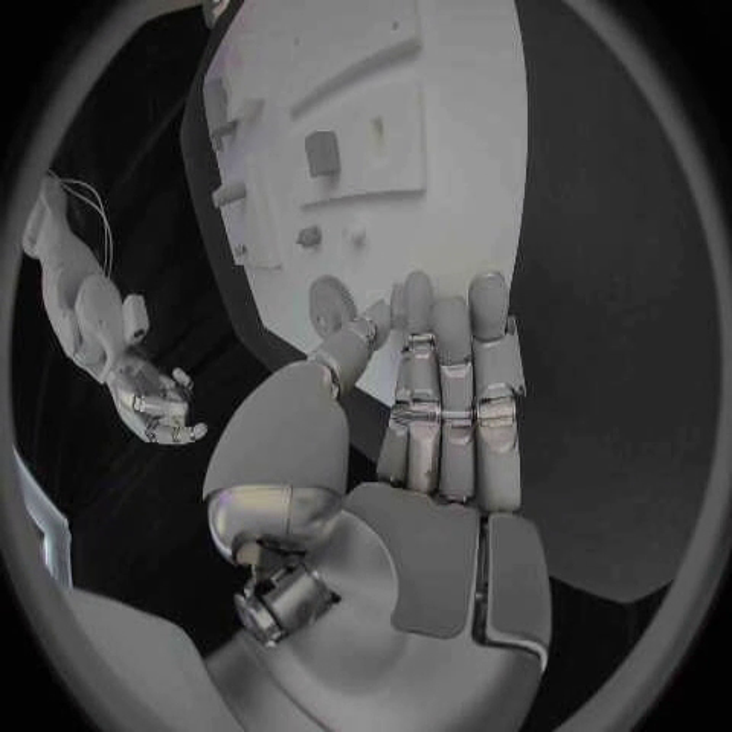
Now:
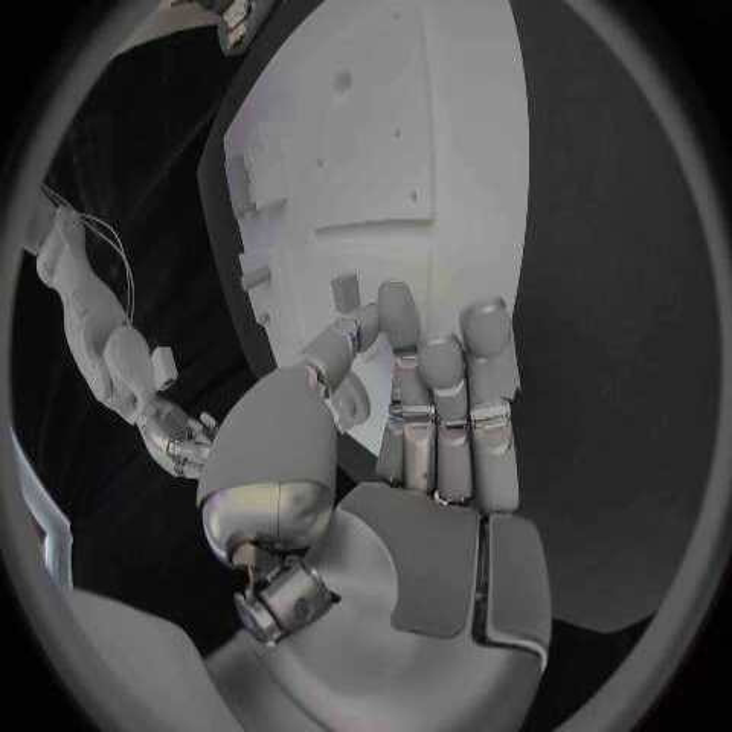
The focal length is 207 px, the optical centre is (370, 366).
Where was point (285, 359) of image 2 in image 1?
[264, 295]
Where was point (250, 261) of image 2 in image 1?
[227, 188]
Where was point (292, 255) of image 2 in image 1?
[267, 158]
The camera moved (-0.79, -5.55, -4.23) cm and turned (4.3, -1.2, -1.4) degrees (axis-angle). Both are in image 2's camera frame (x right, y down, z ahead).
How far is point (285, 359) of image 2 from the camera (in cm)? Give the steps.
In image 1: (264, 295)
Lens distortion: too large to triangulate
Depth ≈ 32.0 cm
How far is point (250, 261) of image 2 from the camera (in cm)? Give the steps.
In image 1: (227, 188)
Lens distortion: too large to triangulate
Depth ≈ 25.3 cm
